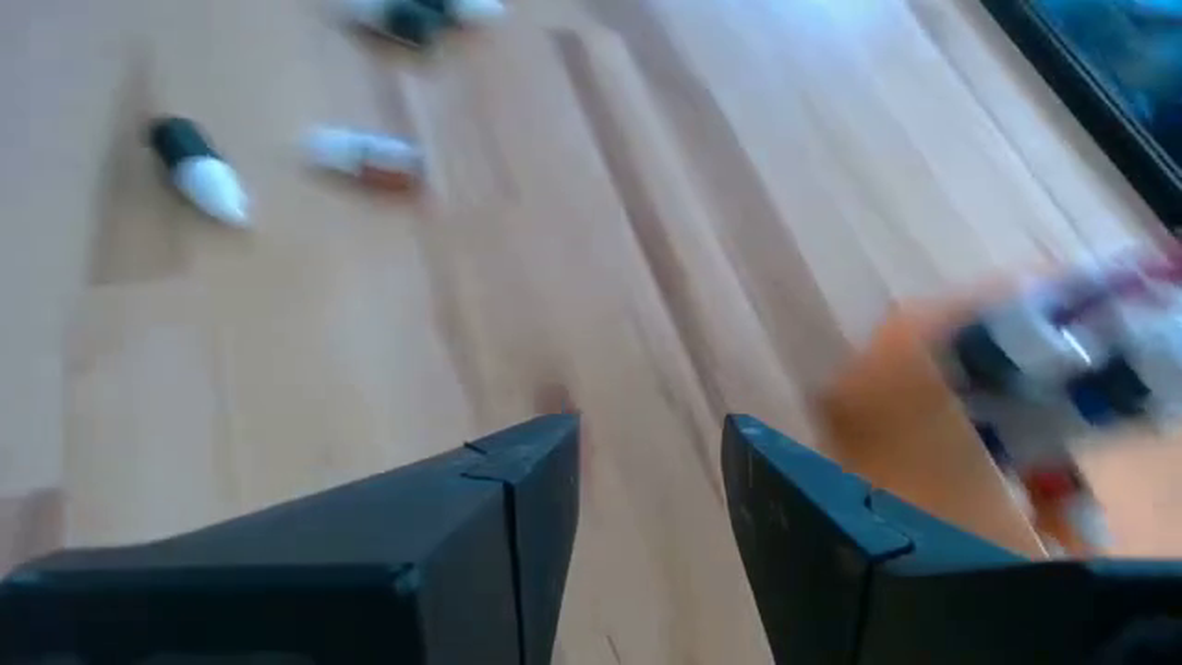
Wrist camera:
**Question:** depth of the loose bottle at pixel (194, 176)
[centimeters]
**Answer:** Approximately 22.3 cm

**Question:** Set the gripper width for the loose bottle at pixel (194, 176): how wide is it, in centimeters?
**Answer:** Approximately 2.0 cm

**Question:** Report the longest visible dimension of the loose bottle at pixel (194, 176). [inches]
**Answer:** Approximately 2.0 in

